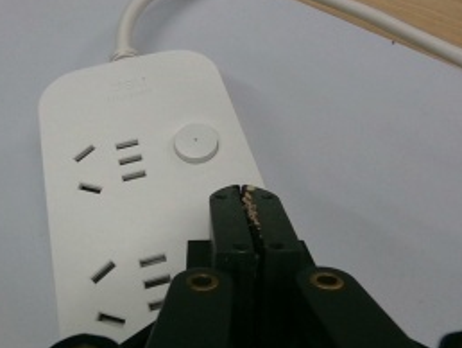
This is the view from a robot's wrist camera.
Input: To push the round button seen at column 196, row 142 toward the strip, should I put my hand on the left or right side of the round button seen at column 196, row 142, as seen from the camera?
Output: Right.
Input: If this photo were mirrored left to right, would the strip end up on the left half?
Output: No.
